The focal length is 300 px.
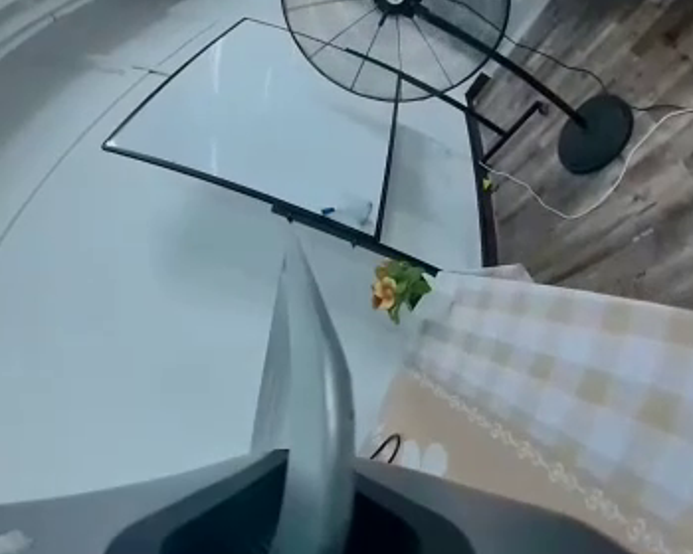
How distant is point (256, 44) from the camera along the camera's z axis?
46.53 inches

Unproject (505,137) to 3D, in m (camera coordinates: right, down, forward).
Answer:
(0.988, -0.863, 1.708)

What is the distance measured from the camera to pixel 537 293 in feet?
1.215

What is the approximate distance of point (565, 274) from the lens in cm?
113.9

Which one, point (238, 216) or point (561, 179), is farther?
point (561, 179)

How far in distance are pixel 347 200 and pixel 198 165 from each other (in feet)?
1.482

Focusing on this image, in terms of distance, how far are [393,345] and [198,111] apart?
3.550ft

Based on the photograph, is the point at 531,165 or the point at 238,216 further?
the point at 531,165

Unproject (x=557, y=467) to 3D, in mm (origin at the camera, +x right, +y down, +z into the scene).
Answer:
(221, 185, 241)

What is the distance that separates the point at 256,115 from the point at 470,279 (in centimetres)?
88.1

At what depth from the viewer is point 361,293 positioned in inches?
45.55

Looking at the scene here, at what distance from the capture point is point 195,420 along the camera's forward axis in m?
0.760

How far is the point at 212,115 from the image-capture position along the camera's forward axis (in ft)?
2.910

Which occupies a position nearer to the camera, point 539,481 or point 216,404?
point 539,481

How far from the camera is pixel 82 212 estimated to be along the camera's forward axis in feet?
2.874

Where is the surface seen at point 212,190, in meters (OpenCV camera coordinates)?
(-0.525, -0.356, 1.111)

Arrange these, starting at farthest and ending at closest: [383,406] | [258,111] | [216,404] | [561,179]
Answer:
[561,179]
[258,111]
[216,404]
[383,406]

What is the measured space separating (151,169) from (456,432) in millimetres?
1348

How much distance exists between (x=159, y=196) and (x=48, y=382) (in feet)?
2.559

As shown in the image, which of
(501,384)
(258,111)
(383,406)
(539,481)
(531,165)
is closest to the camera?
(539,481)

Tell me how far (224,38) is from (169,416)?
1592mm

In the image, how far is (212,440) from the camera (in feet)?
2.476

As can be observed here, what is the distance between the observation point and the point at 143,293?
85.4cm
